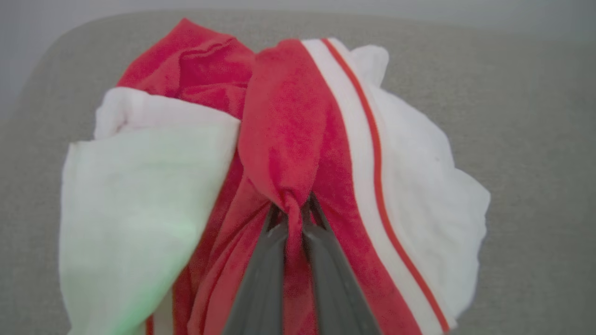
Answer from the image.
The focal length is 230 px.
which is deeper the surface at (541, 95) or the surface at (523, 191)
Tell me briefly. The more distant is the surface at (541, 95).
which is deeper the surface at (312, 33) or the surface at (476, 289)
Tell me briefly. The more distant is the surface at (312, 33).
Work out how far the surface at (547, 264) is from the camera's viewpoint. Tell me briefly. I'd estimate 0.164 metres.
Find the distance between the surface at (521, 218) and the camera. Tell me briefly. Looks like 0.178 metres.
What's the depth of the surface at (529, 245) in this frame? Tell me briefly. Estimated at 0.170 metres.
